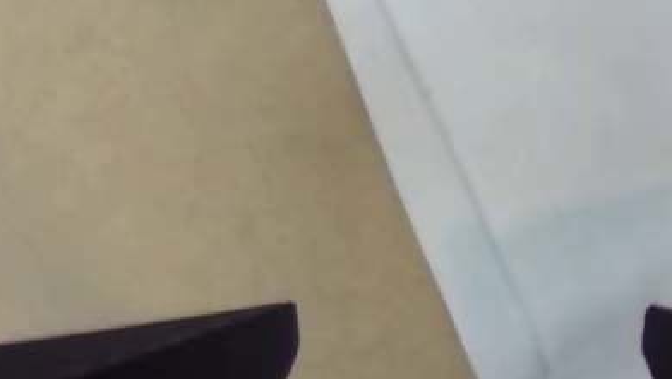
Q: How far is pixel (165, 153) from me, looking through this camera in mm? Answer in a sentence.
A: From the lens, pixel (165, 153) is about 188 millimetres away.
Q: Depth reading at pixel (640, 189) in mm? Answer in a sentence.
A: Along the camera's viewing axis, pixel (640, 189) is 166 millimetres out.
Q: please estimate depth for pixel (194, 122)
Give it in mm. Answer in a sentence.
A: The estimated depth of pixel (194, 122) from the camera is 185 millimetres.
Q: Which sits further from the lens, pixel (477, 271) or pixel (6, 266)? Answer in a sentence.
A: Of the two, pixel (6, 266) and pixel (477, 271), the farther is pixel (6, 266).
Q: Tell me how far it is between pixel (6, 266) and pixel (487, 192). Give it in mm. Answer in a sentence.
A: The distance of pixel (6, 266) from pixel (487, 192) is about 184 millimetres.
